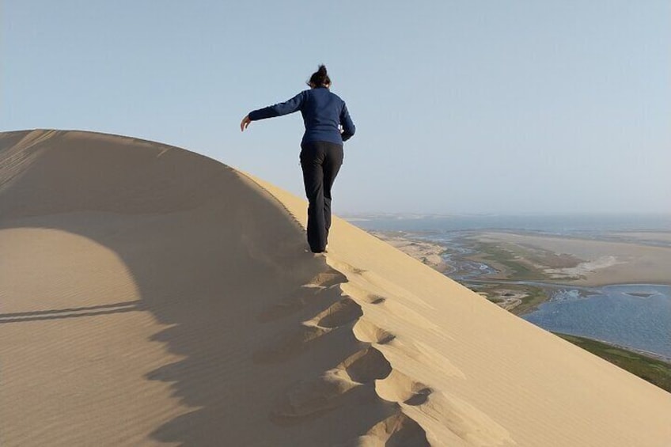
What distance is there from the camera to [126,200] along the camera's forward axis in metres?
12.0

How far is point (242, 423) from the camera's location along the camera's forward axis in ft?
8.65

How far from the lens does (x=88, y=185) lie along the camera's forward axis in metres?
13.7

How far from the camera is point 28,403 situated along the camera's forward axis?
3186 mm

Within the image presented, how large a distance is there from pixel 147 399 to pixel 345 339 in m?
1.35

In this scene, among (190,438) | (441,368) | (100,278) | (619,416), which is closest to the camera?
(190,438)

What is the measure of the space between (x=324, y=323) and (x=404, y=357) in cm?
73

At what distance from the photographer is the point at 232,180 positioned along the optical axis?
33.8 ft

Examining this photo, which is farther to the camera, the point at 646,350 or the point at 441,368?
the point at 646,350

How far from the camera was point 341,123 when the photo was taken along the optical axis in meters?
4.96

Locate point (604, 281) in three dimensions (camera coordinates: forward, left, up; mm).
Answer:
(39000, -22375, -4811)

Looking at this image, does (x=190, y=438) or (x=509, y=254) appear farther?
(x=509, y=254)

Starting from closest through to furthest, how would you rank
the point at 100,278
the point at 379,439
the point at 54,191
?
1. the point at 379,439
2. the point at 100,278
3. the point at 54,191

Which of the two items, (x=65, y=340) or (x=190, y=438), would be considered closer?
(x=190, y=438)

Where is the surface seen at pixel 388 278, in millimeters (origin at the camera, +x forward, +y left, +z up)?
(6809, -765, -805)

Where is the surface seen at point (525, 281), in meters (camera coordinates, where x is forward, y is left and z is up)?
(38.56, -15.67, -4.76)

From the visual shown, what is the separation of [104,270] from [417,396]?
5655mm

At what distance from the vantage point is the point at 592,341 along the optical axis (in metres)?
21.4

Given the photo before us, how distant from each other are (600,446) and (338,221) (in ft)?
31.8

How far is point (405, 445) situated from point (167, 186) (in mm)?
10827

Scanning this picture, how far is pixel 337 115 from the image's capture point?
4.68 m

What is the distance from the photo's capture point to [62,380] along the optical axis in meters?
3.50

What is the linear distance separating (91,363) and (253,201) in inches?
206
